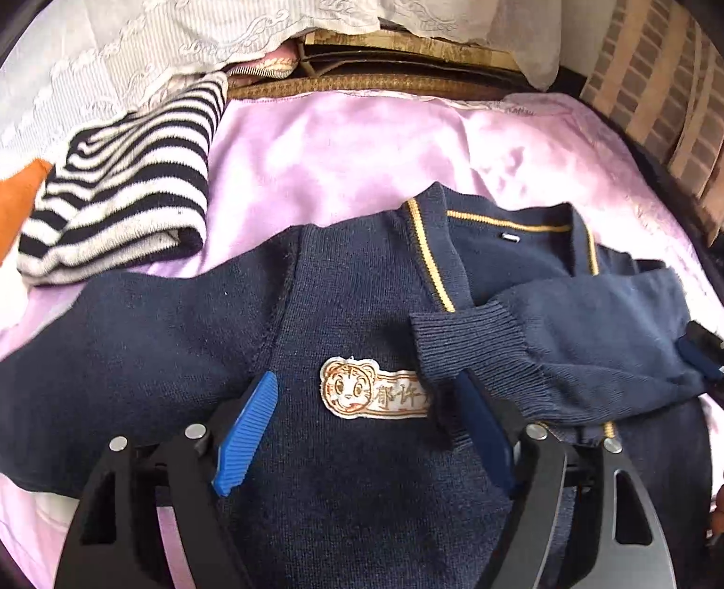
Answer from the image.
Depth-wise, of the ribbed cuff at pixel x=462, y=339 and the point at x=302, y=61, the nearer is the ribbed cuff at pixel x=462, y=339.
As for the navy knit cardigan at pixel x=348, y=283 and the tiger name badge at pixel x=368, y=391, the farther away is the navy knit cardigan.
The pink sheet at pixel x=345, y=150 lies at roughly 22.6 centimeters from the camera.
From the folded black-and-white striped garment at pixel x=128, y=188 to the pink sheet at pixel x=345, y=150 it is 17.6 centimeters.
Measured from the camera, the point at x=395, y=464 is 9.3 centimeters away.
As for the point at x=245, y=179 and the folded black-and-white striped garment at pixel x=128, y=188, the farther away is the point at x=245, y=179.
